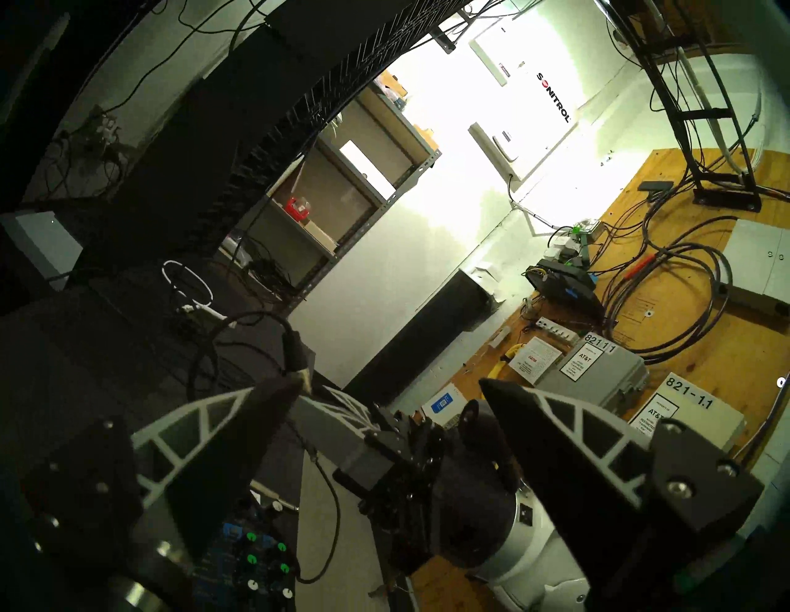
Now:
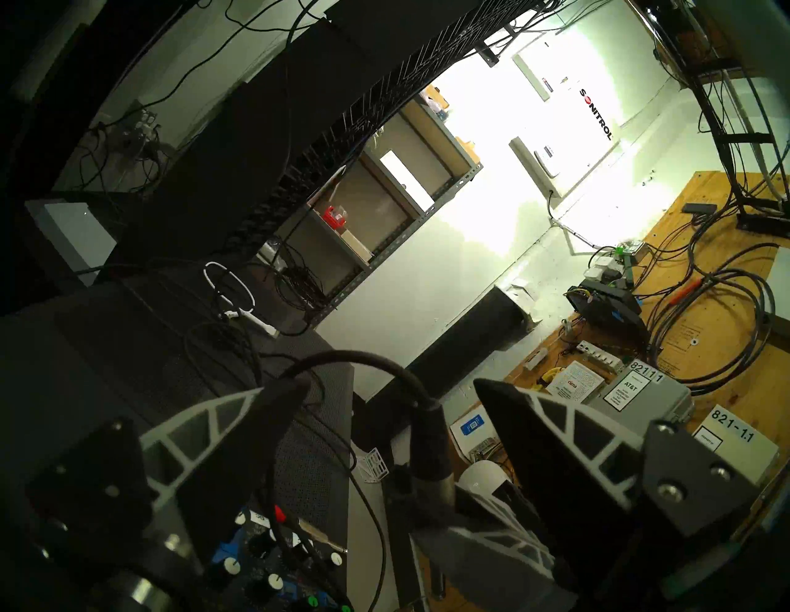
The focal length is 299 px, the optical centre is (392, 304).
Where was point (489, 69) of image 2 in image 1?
[446, 56]
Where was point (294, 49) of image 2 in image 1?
[238, 56]
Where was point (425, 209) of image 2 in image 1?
[387, 197]
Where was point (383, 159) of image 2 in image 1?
[343, 150]
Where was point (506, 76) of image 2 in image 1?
[463, 62]
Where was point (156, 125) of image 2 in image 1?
[116, 128]
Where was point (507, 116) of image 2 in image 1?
[465, 101]
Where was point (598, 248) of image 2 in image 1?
[556, 228]
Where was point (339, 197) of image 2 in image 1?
[301, 188]
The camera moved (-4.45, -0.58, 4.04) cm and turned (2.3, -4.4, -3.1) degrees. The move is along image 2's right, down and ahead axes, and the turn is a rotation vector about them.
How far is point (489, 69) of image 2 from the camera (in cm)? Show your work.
Same point in image 1: (446, 56)
Lens distortion: too large to triangulate
Estimated depth ≈ 157.4 cm
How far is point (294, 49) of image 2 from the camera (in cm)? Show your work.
Same point in image 1: (238, 56)
Lens distortion: too large to triangulate
Estimated depth ≈ 39.3 cm
